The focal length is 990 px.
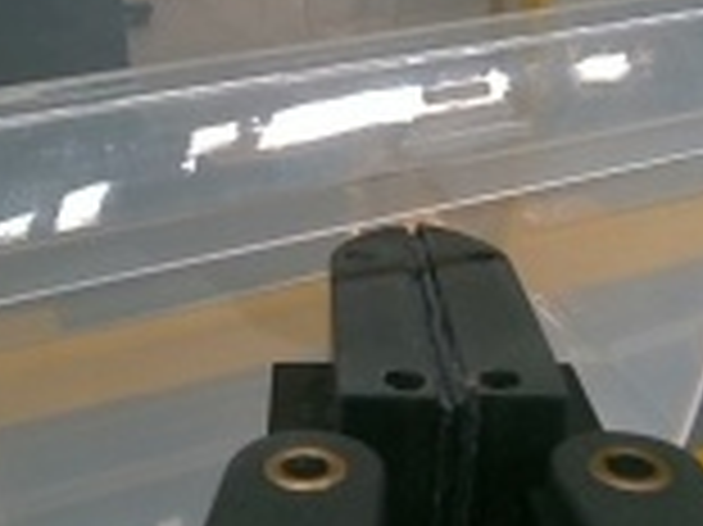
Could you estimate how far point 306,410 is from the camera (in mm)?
92

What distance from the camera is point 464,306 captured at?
0.097m

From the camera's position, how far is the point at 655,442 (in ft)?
0.255

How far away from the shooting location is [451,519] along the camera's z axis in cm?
8.5

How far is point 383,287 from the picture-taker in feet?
0.343

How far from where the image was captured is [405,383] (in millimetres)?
86

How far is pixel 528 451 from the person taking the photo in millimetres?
83

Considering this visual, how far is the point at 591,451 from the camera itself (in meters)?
0.077
